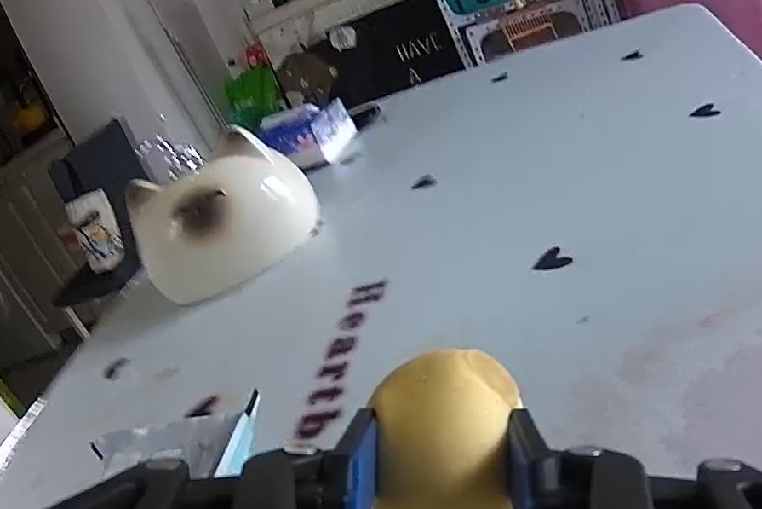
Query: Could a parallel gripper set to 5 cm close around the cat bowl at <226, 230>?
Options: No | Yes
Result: No
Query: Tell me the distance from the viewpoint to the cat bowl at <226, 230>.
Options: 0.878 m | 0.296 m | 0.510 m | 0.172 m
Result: 0.510 m
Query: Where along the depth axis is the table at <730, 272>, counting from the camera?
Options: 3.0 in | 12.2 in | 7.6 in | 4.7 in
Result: 12.2 in
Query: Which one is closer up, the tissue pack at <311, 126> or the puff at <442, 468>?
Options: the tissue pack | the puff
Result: the puff
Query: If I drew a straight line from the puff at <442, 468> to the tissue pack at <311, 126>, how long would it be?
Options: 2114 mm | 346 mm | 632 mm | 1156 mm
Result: 632 mm
